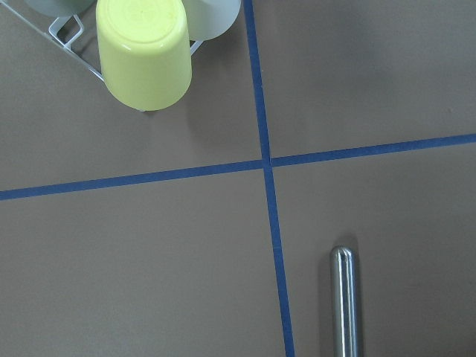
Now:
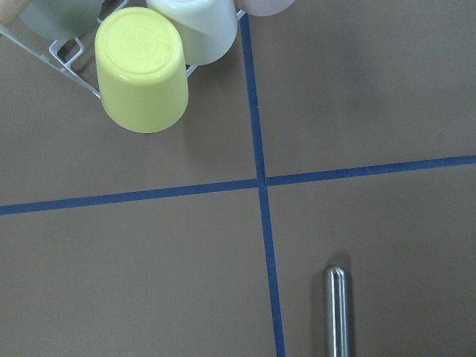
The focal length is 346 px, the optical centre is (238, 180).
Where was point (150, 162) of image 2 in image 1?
[153, 144]
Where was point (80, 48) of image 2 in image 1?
[80, 28]
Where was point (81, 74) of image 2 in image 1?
[81, 55]
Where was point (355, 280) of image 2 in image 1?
[363, 261]
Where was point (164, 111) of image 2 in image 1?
[168, 86]
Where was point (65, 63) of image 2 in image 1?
[65, 44]
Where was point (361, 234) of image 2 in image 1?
[368, 215]
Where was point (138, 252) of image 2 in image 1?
[142, 235]
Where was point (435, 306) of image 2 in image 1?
[444, 287]
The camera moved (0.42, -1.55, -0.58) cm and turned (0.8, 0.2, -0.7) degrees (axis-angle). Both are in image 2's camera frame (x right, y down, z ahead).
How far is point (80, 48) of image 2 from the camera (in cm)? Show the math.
Match in image 1: (80, 28)
Lens distortion: small
Corrected for the turn = (80, 28) rotated by (-0.8, -0.2, 0.7) degrees = (81, 32)
Disparity in y = 32 - 48 = -16 px
Pixels from centre = 32 - 180 = -148 px
Depth = (focal length * move down - pixels from centre * move ahead) / disparity = (346 * (-1.55) - (-148) * (-0.58)) / (-16) = (-536.3 - 85.84) / (-16) = -622.14 / (-16) = 38.9 cm
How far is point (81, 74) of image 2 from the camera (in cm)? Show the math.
Match in image 1: (81, 55)
Lens distortion: small
Corrected for the turn = (81, 55) rotated by (-0.8, -0.2, 0.7) degrees = (82, 58)
Disparity in y = 58 - 74 = -16 px
Pixels from centre = 58 - 180 = -122 px
Depth = (focal length * move down - pixels from centre * move ahead) / disparity = (346 * (-1.55) - (-122) * (-0.58)) / (-16) = (-536.3 - 70.76) / (-16) = -607.06 / (-16) = 37.9 cm
